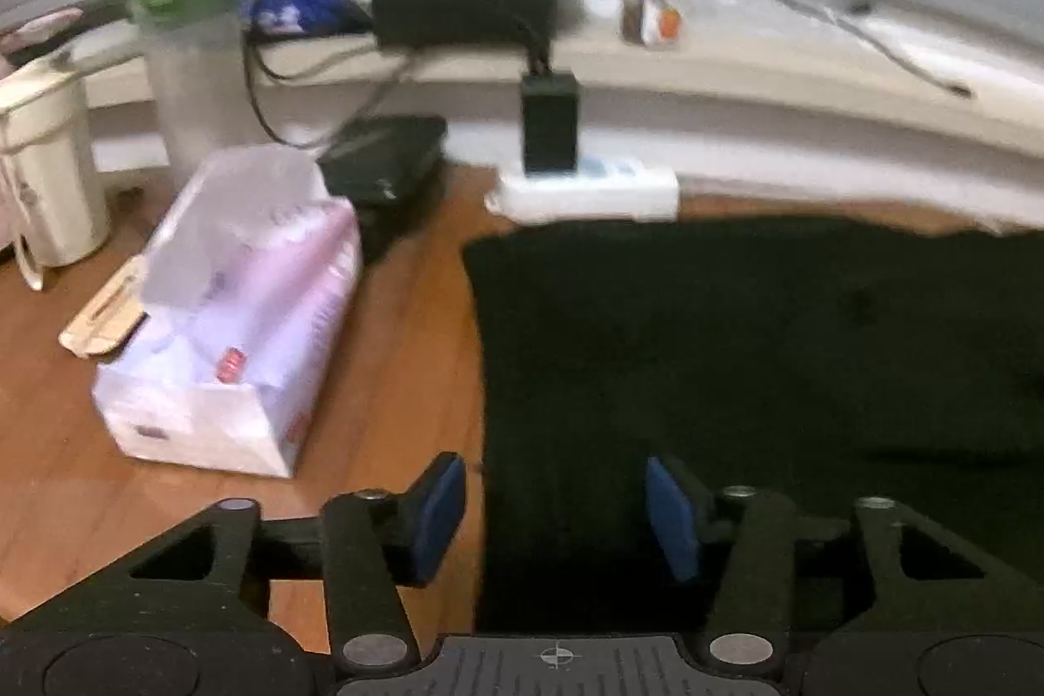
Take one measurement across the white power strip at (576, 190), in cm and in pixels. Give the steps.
Physical size ≈ 13.1 cm
Endpoints: (490, 193), (678, 187)
Size in the image = √((678 - 490)² + (193 - 187)²) = 188 px
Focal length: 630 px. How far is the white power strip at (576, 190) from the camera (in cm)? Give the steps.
Depth = focal length × physical size / size in the image = 630 × 13.1 / 188 = 43.9 cm
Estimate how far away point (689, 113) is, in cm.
46.4
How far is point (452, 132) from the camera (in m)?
0.482
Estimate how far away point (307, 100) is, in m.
0.449
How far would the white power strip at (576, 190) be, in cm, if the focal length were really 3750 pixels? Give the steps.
Depth = focal length × physical size / size in the image = 3750 × 13.1 / 188 = 261.3 cm
